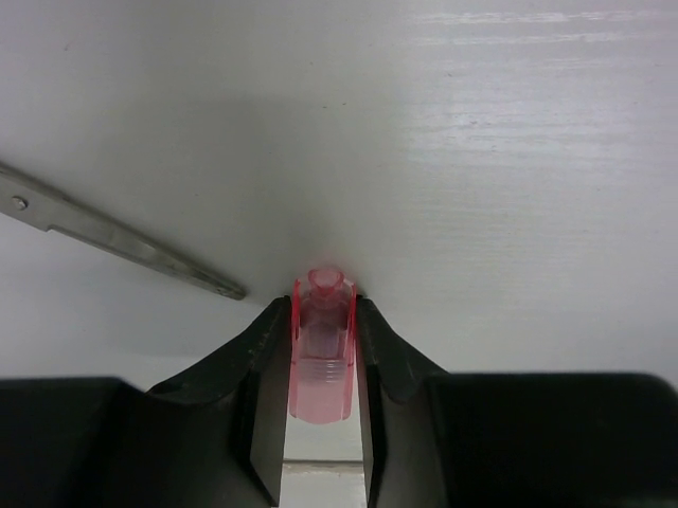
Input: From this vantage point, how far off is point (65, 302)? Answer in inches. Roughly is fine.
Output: 6 inches
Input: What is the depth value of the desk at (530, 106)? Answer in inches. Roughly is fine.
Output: 4 inches
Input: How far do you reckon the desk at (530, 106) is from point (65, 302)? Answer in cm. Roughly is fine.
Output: 17 centimetres
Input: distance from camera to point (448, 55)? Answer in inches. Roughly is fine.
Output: 4 inches
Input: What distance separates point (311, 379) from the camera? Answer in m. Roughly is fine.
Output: 0.15 metres
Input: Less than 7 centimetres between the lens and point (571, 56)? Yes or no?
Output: No
